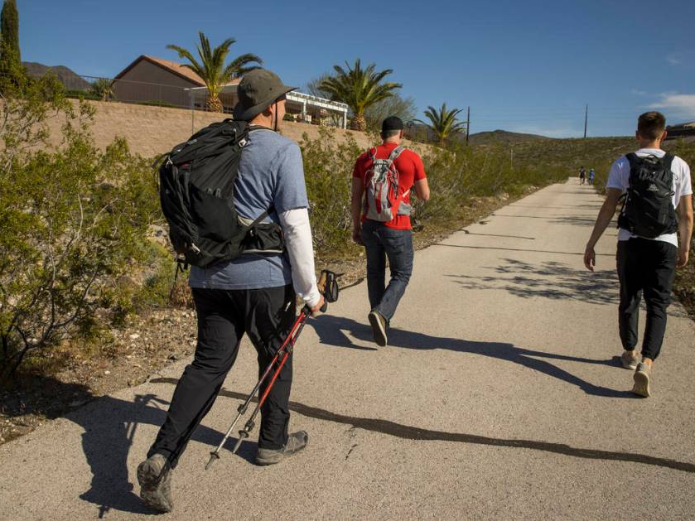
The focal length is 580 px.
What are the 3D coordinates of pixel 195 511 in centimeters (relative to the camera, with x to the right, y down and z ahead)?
(-68, 113, 263)

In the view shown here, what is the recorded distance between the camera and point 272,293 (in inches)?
104

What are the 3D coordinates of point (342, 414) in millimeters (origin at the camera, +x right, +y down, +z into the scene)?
(-30, 954, 3617)

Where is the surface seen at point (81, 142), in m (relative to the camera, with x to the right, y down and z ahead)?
(-1.78, -0.79, 3.90)

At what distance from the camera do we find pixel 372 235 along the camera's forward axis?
15.7 ft

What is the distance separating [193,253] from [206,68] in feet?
95.0

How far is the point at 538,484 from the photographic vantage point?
9.42 ft

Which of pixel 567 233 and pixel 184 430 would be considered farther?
pixel 567 233

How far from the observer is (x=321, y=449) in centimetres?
320

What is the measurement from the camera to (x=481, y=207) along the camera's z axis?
19.7 meters

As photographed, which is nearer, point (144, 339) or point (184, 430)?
point (184, 430)

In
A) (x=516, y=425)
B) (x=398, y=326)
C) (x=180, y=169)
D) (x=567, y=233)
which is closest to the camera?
(x=180, y=169)

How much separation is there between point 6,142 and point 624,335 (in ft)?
14.9

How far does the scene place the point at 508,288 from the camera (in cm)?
726

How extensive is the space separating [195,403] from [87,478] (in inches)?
29.9

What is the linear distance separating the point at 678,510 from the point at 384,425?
153 centimetres

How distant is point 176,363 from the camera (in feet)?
14.3

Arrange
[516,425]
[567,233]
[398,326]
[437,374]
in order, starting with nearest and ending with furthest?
[516,425]
[437,374]
[398,326]
[567,233]

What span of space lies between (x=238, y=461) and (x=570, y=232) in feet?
38.5

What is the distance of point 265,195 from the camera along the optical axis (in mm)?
2610

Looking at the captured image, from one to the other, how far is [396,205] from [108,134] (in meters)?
16.9

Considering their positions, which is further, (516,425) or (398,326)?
(398,326)

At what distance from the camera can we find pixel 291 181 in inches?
102
